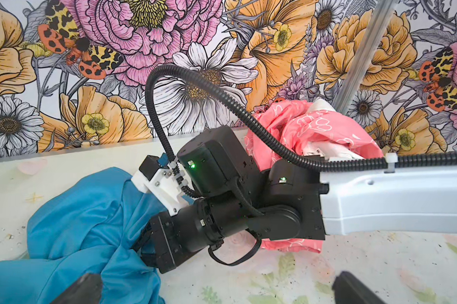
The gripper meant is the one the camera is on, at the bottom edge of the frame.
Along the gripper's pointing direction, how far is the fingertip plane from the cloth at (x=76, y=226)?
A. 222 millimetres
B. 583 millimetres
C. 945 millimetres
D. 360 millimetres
A. 222 millimetres
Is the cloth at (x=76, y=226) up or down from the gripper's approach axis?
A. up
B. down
B. down
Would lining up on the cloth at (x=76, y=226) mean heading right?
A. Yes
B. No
B. No
